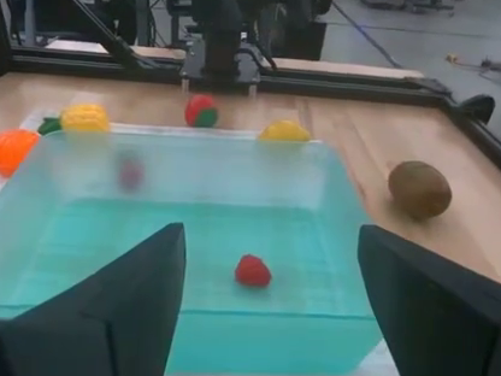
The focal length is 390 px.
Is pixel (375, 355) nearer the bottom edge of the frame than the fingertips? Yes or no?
Yes.
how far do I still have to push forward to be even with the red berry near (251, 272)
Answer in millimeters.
153 mm or so.
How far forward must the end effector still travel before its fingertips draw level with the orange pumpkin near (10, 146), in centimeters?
27 cm forward.
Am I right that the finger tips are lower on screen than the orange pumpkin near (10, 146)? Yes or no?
Yes.
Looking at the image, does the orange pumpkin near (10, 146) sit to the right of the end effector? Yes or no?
no
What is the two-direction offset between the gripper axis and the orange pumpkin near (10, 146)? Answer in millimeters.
It's 222 mm left and 40 mm down.
